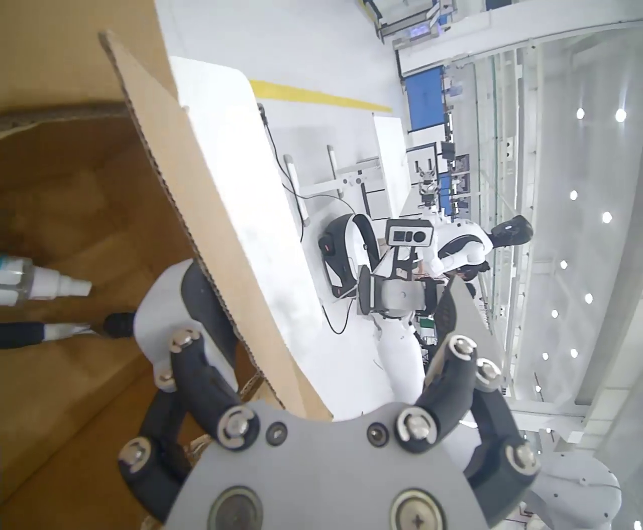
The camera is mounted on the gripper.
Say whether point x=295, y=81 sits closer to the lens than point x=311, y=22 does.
yes

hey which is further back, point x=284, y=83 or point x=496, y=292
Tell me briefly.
Point x=496, y=292.

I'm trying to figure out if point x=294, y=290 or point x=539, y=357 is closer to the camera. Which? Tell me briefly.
Should be point x=294, y=290.

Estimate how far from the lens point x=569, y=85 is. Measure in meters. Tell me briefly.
Roughly 5.43 meters from the viewpoint.

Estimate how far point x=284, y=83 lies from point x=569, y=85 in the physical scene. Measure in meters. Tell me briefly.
Somewhere around 8.27 meters.

